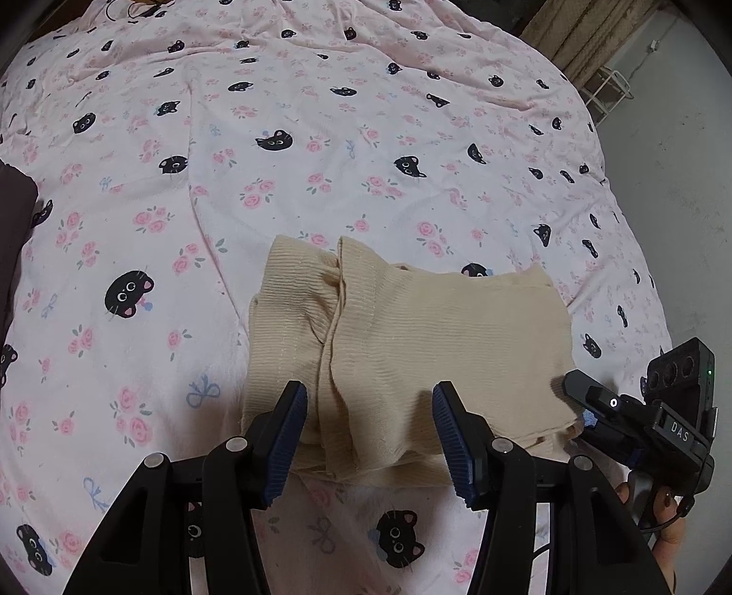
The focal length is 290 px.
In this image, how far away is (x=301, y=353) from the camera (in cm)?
12.9

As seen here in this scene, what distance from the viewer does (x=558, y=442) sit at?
168 millimetres

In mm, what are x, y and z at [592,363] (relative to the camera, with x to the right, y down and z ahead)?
(226, 61, 220)

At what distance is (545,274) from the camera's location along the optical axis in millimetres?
215

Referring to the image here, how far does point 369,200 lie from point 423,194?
5.1 cm

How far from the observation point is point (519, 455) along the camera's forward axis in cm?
6.8

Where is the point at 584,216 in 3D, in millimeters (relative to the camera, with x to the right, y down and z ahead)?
(364, -142, 376)

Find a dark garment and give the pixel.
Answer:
(3,258)

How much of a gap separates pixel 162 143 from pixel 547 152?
1.937 ft

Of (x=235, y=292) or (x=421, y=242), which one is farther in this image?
(x=421, y=242)

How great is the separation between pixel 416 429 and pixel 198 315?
126 mm

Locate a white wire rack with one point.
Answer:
[608,92]

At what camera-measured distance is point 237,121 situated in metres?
0.222

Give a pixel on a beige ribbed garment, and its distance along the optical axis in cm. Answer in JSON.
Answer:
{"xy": [412, 336], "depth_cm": 14.9}

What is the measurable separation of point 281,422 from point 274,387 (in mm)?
33

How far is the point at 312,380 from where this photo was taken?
4.91 inches

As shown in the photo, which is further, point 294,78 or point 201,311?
point 294,78

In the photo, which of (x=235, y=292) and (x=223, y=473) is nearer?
(x=223, y=473)

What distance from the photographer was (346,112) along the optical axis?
0.269 metres

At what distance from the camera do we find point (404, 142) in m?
0.266

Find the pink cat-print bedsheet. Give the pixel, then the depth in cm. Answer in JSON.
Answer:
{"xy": [269, 135], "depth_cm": 22.3}
